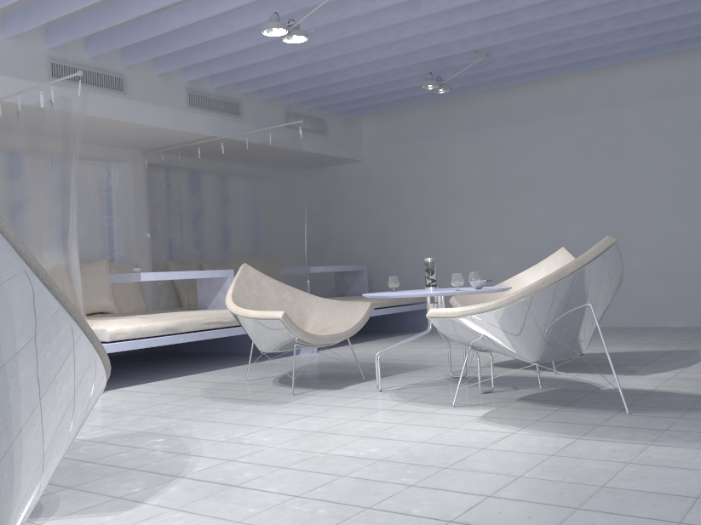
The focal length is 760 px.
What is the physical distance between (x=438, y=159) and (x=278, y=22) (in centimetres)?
405

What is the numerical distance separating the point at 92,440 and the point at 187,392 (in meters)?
1.26

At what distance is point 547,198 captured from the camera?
783 centimetres

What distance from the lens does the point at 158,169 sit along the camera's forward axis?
24.2 feet

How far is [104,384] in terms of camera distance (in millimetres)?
1141

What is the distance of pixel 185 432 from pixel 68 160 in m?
2.20

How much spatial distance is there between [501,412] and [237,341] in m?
3.72

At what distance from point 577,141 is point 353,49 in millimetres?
2785

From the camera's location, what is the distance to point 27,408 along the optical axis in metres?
0.92

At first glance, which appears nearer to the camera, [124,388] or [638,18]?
[124,388]

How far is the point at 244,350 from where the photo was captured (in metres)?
6.69

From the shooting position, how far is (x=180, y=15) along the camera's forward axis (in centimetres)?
521

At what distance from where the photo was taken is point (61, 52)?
18.4ft

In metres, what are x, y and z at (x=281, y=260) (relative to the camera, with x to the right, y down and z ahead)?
(-0.60, -0.02, 6.52)

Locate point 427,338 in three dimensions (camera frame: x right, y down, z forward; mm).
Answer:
(730, 723, 7276)

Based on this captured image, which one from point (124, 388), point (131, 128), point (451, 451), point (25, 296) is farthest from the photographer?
point (131, 128)

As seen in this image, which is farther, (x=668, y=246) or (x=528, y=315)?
(x=668, y=246)

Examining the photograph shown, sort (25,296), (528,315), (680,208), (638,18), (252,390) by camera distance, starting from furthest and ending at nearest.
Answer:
(680,208), (638,18), (252,390), (528,315), (25,296)

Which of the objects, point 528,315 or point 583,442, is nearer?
point 583,442

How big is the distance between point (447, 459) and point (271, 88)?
18.2 feet

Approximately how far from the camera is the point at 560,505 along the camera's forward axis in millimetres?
2073

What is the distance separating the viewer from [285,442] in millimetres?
2988

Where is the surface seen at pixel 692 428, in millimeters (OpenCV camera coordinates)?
(1291, 626, 2923)
